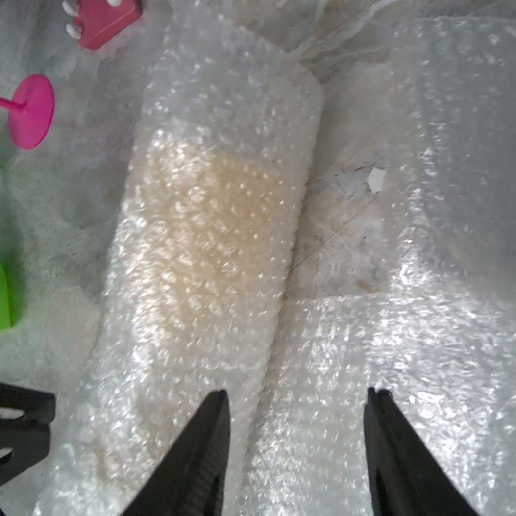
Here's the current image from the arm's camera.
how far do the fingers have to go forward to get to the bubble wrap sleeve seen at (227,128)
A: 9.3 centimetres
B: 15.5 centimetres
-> A
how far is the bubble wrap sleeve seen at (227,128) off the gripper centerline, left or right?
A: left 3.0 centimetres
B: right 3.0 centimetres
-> A
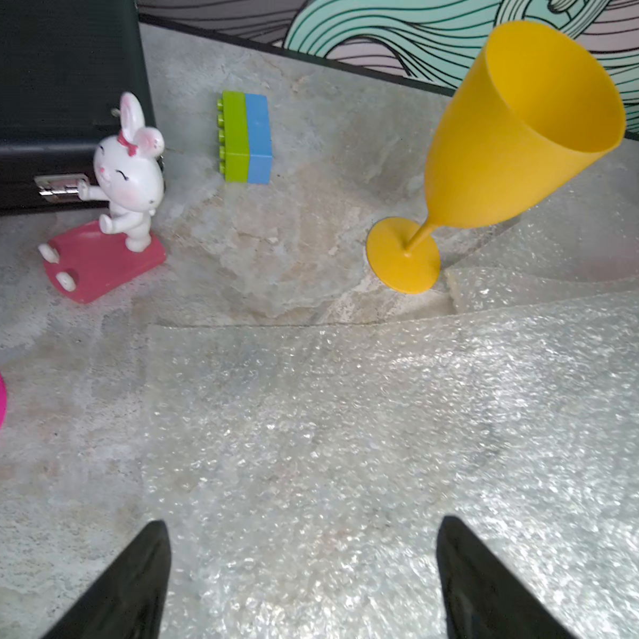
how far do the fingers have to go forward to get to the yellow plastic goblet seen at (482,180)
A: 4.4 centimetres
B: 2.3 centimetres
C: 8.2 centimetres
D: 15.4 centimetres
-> D
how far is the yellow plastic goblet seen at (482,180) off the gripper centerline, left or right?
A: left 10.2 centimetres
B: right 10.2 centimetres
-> B
